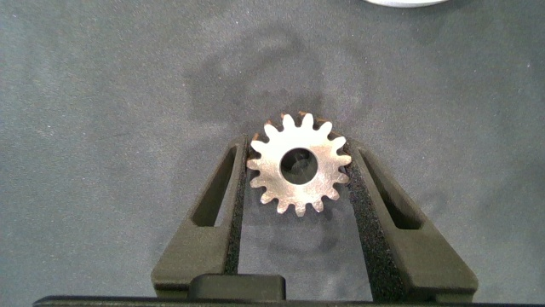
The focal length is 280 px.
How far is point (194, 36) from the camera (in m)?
0.12
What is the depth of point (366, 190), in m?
0.09
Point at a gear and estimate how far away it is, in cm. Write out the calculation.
Pixel: (295, 137)
Opposite edges: (292, 203), (307, 113)
Size in pixels = sqrt((307 - 292)^2 + (203 - 113)^2) = 91 px
Real size: about 3.8 cm
Depth = focal length * real size / size in pixels = 280 * 3.8 / 91 = 11.7 cm
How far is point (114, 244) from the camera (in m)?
0.14
